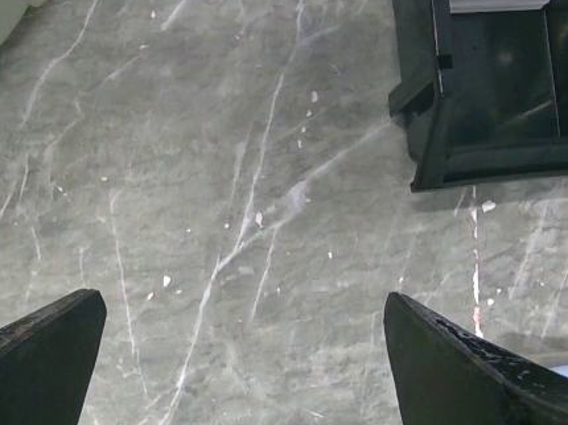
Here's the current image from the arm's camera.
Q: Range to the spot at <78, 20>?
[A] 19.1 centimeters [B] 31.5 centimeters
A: B
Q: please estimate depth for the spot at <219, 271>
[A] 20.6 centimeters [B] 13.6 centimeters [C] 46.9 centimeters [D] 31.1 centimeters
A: D
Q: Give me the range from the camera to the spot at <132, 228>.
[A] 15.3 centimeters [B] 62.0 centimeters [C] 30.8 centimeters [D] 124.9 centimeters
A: C
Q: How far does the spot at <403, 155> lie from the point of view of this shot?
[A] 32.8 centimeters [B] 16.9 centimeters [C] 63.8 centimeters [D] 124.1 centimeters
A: A
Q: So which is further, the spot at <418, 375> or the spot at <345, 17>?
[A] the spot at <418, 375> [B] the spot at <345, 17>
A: B
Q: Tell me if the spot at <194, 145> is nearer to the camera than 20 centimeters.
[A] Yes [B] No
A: B
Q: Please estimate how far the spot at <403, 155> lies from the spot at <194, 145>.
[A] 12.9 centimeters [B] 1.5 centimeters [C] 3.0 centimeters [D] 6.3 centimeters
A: A
